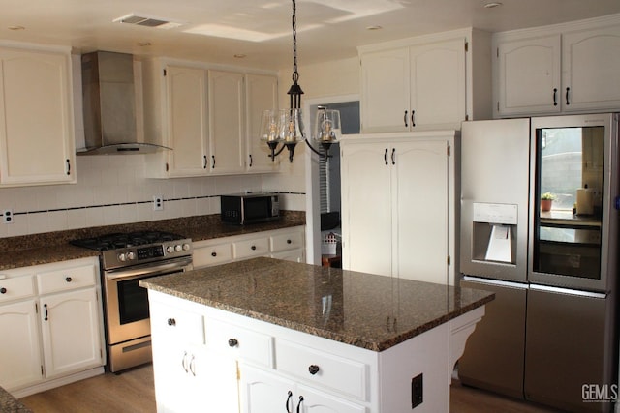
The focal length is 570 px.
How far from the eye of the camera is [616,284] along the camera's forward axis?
3.24 m

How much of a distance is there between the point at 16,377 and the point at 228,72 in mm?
2940

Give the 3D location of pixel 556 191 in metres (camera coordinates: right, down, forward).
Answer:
(1.43, -0.08, 3.30)

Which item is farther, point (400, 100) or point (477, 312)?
point (400, 100)

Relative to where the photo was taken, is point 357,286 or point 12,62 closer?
point 357,286

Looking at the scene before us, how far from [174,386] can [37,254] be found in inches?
63.4

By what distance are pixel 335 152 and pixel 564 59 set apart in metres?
4.37

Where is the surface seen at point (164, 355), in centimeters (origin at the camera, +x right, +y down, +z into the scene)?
(-77, 79, 302)

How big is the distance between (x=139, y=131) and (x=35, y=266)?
1.55 meters

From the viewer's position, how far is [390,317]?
2.22 metres

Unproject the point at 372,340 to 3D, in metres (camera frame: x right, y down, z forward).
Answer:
(0.21, 0.46, 1.95)

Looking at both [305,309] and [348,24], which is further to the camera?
[348,24]

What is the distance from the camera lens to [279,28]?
372cm

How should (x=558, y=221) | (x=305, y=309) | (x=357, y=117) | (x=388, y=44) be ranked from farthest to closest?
(x=357, y=117) → (x=388, y=44) → (x=558, y=221) → (x=305, y=309)

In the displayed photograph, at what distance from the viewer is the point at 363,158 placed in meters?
4.23

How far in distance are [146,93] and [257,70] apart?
1.09 metres

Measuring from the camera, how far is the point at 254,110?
5324 millimetres

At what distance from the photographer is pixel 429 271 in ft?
13.0

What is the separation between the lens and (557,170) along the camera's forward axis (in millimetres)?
3293

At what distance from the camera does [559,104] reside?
3686 millimetres

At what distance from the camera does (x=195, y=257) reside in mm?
4590

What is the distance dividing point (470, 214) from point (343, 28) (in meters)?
1.45

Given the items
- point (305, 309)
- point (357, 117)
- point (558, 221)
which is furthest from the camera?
point (357, 117)
